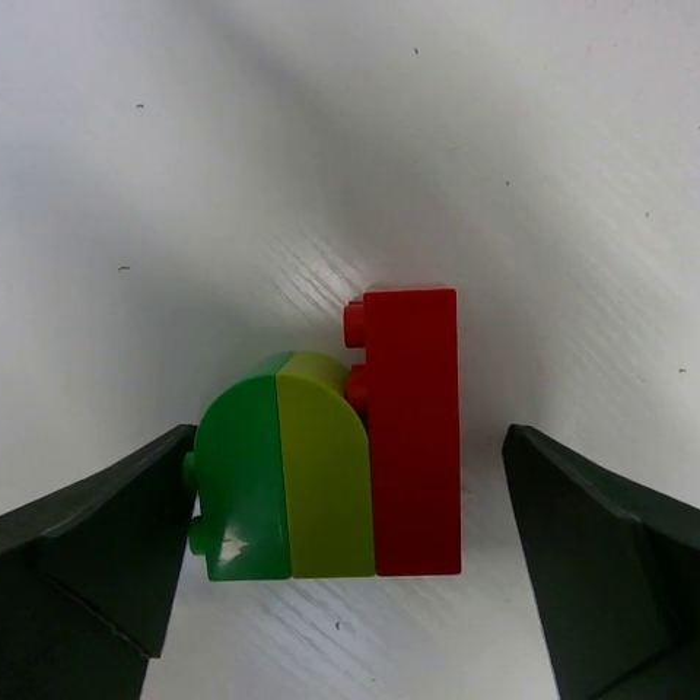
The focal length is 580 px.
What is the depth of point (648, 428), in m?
0.153
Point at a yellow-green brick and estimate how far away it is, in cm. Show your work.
Pixel: (324, 438)
Opposite edges: (283, 467), (368, 461)
Size in the image = √((368 − 283)² + (467 − 461)²) = 85 px
Physical size ≈ 1.8 cm
Depth = focal length × physical size ÷ size in the image = 580 × 1.8 ÷ 85 = 12.3 cm
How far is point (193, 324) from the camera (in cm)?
15.2
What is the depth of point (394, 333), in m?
0.118
